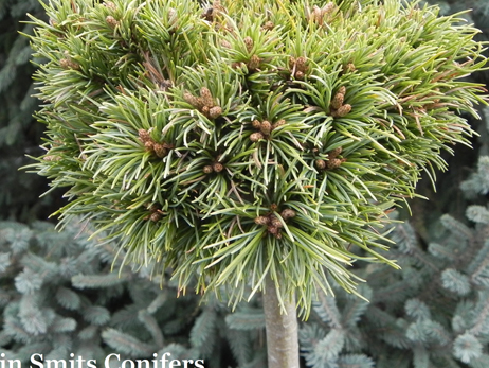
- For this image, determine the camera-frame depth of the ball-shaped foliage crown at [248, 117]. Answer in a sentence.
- I'd say 47.6 centimetres.
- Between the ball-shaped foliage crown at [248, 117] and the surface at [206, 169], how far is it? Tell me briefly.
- Close to 4.8 centimetres.
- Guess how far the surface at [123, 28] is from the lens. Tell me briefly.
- Roughly 50.4 centimetres.
